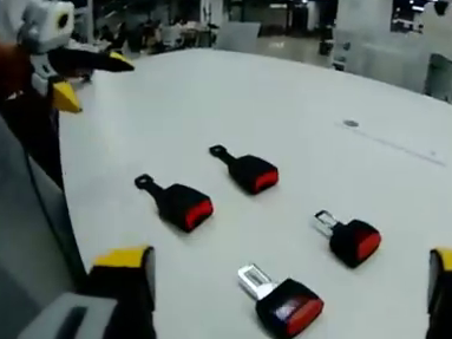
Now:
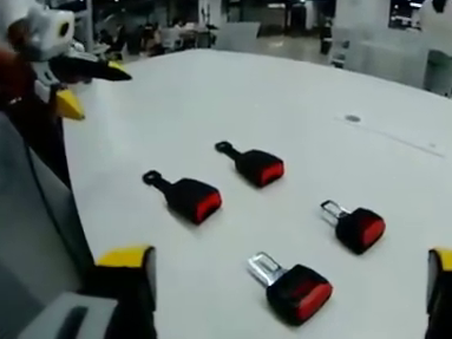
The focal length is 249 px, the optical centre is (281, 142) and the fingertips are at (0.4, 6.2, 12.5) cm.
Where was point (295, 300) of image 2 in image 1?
[285, 315]
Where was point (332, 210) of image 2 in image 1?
[326, 221]
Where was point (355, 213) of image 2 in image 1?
[350, 224]
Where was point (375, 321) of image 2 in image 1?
[367, 337]
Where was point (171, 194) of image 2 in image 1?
[162, 200]
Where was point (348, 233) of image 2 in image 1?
[342, 246]
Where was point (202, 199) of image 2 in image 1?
[193, 206]
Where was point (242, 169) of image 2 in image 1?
[236, 175]
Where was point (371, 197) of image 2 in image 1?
[366, 207]
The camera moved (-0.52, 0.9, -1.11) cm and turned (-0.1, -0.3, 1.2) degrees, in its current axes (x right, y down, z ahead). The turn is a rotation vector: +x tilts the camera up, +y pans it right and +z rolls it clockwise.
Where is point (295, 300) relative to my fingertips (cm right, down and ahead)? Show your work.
Match in image 1: (285, 315)
Lens distortion: too large to triangulate
Depth ≈ 18.4 cm
Right of the camera ≈ 1.2 cm
Down from the camera ≈ 13.6 cm
Offset = (right, down, depth) − fingertips = (1.2, 13.6, 18.4) − (0.4, 6.2, 12.5) = (0.8, 7.4, 5.9) cm
Would the fingertips close on that exact spot? no
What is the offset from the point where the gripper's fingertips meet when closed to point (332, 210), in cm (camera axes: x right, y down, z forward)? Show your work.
Match in image 1: (326, 221)
Lens distortion: small
With the camera's turn undone = (326, 221) rotated by (0.1, 0.3, -1.2) degrees = (329, 220)
Parallax in y = 220 − 210 = 10 px
Pixels from centre = 220 − 142 = 78 px
Depth = (focal length × move down − pixels from centre × move ahead) ÷ parallax = (249 × 0.9 − 78 × (-1.11)) ÷ 10 = (224.1 − (-86.58)) ÷ 10 = 310.68 ÷ 10 = 31.1 cm
Right of the camera ≈ 6.5 cm
Down from the camera ≈ 8.8 cm
Offset = (right, down, depth) − fingertips = (6.5, 8.8, 31.1) − (0.4, 6.2, 12.5) = (6.1, 2.6, 18.6) cm
Would the fingertips close on that exact spot? no
